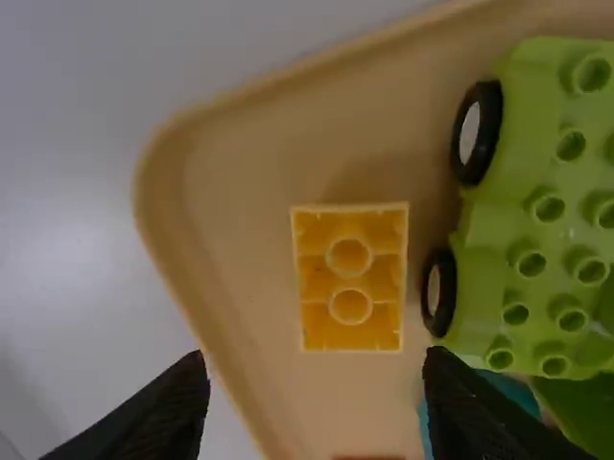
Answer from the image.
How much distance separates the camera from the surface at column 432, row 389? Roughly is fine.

Approx. 89 mm

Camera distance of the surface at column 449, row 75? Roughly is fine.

Approx. 113 mm

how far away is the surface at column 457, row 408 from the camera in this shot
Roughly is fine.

Approx. 74 mm

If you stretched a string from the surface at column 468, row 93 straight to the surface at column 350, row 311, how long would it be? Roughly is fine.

Approx. 73 mm

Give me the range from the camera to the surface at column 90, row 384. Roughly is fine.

Approx. 170 mm

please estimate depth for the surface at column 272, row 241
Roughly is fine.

Approx. 136 mm

